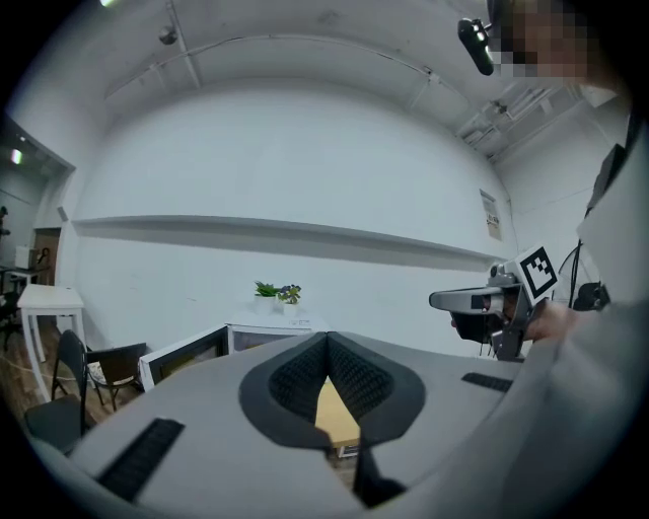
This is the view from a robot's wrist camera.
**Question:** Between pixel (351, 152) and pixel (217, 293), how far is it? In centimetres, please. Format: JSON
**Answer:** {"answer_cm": 125.4}

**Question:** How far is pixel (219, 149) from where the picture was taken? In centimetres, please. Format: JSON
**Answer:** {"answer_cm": 74.3}

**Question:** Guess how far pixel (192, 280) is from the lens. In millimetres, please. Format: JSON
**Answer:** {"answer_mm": 776}

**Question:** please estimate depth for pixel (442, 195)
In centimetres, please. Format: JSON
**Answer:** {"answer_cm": 104.3}

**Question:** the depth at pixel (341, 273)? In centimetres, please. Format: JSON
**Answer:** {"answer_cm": 95.6}

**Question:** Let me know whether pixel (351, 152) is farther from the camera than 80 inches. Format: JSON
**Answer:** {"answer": false}

